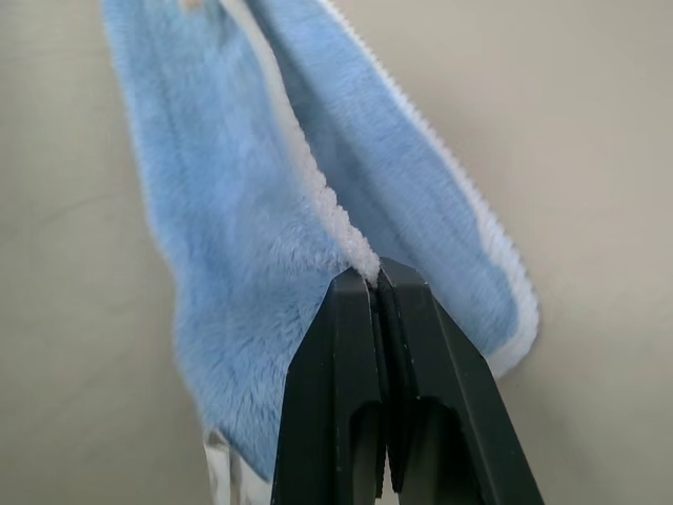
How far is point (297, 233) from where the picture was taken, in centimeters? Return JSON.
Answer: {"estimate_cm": 10}
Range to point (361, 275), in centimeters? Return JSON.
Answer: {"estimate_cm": 8}
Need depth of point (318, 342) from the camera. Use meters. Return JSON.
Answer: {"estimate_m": 0.07}
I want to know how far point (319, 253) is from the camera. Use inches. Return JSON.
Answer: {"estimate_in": 4}
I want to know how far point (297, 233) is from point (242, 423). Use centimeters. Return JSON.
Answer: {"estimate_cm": 5}
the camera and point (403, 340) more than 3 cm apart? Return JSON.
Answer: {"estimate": true}
